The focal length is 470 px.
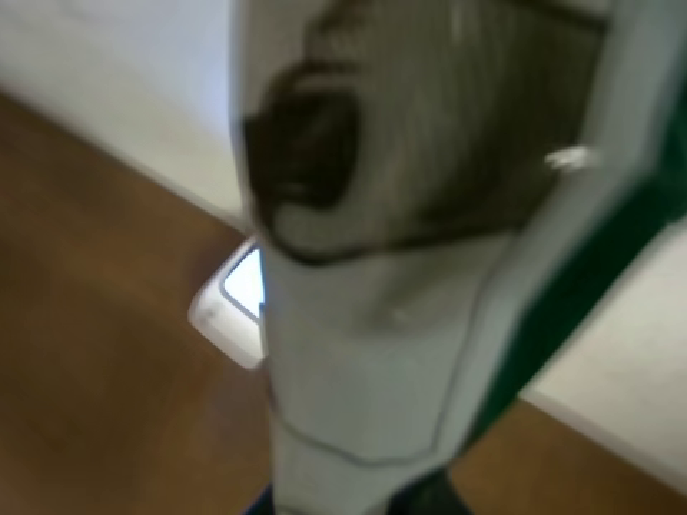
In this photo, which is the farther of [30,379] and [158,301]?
[158,301]

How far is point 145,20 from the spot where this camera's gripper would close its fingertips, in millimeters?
437

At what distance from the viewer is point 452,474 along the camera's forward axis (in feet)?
1.689

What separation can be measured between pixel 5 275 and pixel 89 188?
0.423 ft

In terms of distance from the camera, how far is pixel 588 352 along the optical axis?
1.604 feet

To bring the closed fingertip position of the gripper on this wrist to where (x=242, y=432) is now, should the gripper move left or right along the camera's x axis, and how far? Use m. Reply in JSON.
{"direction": "left", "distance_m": 0.103}

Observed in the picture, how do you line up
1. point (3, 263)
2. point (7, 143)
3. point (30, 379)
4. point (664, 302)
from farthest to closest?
point (7, 143)
point (3, 263)
point (30, 379)
point (664, 302)

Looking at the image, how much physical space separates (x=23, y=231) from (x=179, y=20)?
0.277 m

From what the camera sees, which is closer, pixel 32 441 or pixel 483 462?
pixel 32 441

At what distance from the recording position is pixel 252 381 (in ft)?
1.616

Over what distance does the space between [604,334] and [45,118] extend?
0.673 meters

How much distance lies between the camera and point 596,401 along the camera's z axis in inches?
21.67

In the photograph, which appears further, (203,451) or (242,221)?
(242,221)

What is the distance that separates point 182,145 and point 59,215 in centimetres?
15.2

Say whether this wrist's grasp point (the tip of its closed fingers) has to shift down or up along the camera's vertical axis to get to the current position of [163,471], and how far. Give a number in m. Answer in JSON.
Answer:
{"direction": "down", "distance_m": 0.161}

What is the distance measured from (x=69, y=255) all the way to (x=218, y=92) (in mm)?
235

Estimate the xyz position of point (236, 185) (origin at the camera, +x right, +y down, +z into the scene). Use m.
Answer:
(-0.120, -0.082, 0.530)

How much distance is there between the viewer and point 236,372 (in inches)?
19.34

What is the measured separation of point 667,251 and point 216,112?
16.46 inches

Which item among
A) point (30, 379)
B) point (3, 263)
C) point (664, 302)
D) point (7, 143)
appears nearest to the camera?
point (664, 302)

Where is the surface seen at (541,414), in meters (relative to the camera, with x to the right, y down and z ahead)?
(0.257, 0.203, 0.591)

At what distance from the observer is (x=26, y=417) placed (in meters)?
0.413

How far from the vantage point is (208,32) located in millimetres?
392

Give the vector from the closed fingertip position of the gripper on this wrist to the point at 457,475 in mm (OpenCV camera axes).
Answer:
(125, 210, 420)

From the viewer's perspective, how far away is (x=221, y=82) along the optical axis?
0.428 meters

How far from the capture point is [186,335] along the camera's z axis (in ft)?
1.616

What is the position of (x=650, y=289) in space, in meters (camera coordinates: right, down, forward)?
(0.267, 0.028, 0.393)
